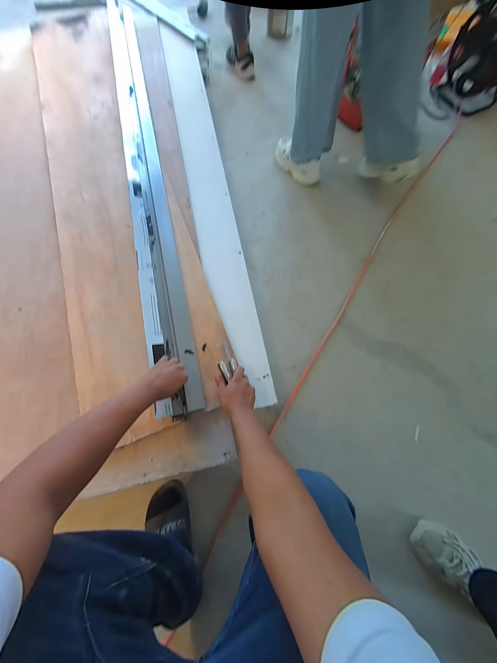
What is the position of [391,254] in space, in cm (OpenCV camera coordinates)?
(53.5, -28.7, 86.2)

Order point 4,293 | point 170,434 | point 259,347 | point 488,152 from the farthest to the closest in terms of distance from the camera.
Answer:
point 488,152 > point 4,293 > point 259,347 > point 170,434

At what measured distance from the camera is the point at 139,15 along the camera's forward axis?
1343 millimetres

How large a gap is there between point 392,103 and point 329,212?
35.0 centimetres

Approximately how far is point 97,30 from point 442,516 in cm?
270.1

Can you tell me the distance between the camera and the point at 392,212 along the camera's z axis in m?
0.915

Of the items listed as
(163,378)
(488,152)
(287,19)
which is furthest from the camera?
(287,19)

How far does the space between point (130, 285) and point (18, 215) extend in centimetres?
58.3

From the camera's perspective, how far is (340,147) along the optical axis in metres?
1.106

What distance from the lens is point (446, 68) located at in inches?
45.88

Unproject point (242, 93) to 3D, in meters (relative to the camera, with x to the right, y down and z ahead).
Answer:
(-0.036, -1.321, 1.281)

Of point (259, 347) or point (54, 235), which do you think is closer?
point (259, 347)

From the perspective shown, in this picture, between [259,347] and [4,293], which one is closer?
[259,347]

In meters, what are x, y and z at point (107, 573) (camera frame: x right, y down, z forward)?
(-0.192, 0.330, 0.315)

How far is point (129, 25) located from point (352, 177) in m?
1.523

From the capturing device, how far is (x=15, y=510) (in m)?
0.225

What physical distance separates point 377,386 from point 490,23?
64.20 inches

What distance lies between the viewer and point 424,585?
561 mm

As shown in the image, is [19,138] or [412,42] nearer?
[412,42]

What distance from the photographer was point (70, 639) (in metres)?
0.258

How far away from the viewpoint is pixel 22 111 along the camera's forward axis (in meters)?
1.071

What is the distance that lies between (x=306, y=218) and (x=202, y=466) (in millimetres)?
958

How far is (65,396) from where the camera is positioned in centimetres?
63.4
